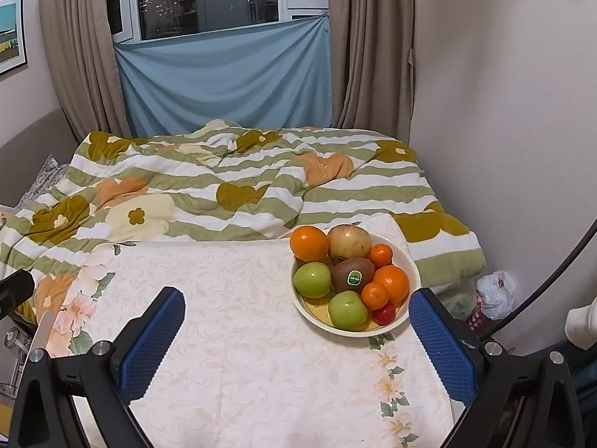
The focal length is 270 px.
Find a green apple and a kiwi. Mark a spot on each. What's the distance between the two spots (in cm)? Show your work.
Green apple: pixel (312, 278), depth: about 35.6 cm
Kiwi: pixel (351, 274), depth: about 35.3 cm
Gap in the image plane: about 5.3 cm
Depth gap = 35.6 - 35.3 = 0.3 cm
Total distance = sqrt(gap in the image plane^2 + depth gap^2) = sqrt(5.3^2 + 0.3^2) = 5.3 cm
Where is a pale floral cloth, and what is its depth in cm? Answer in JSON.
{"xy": [254, 396], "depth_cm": 27.4}
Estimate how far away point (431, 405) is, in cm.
23.7
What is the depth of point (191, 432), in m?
0.228
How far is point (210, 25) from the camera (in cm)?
119.3
